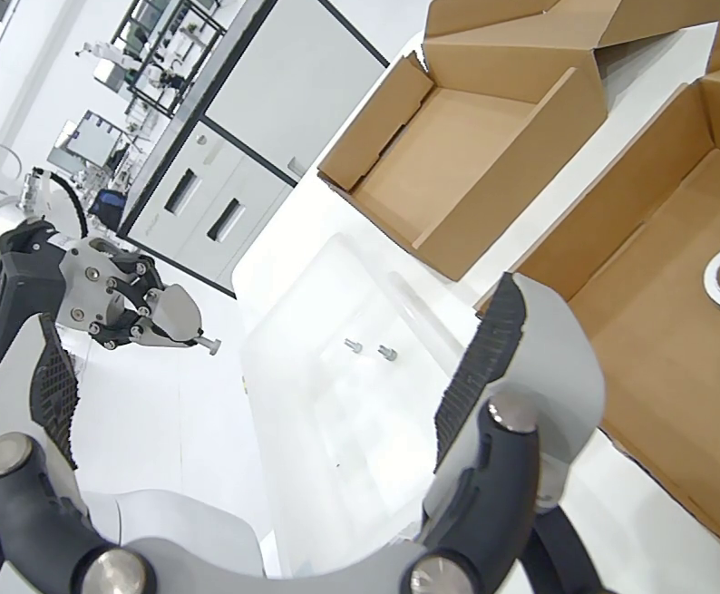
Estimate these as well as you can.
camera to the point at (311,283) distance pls 0.502 m.
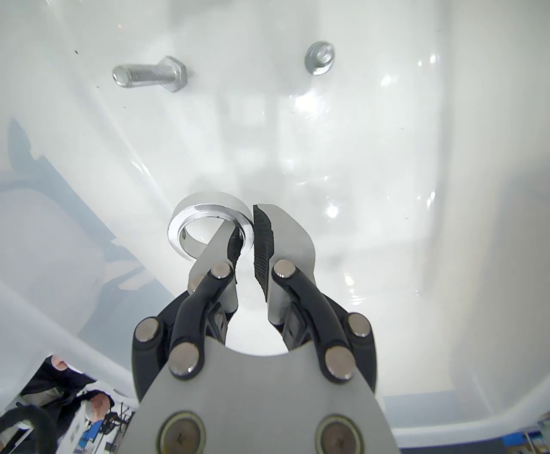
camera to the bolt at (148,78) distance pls 0.082 m.
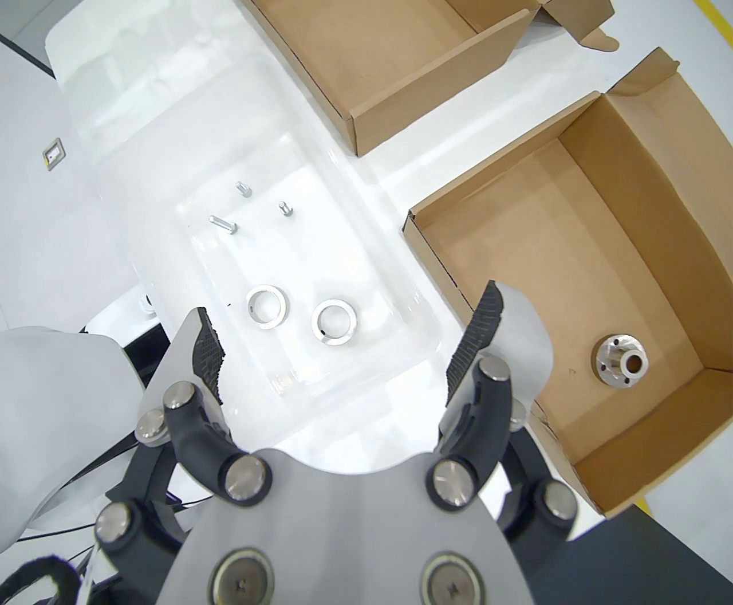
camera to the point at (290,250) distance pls 0.318 m.
